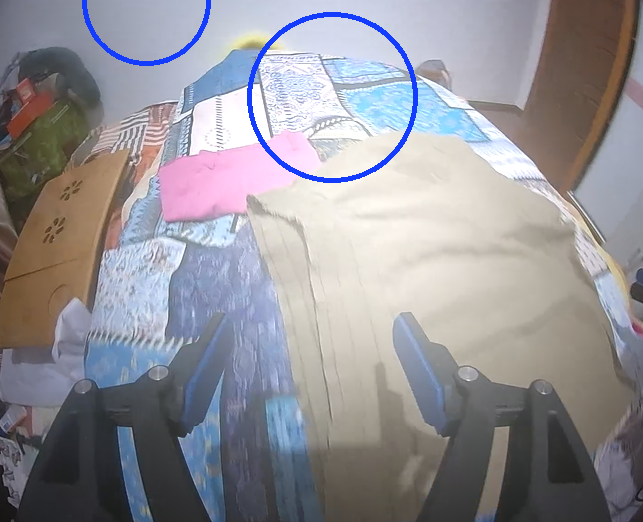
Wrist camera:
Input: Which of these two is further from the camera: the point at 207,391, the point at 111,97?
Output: The point at 111,97
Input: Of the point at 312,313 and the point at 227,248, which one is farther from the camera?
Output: The point at 227,248
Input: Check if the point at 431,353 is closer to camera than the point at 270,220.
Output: Yes
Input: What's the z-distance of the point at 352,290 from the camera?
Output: 19.6 centimeters
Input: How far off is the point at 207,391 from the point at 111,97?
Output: 171.9 centimeters
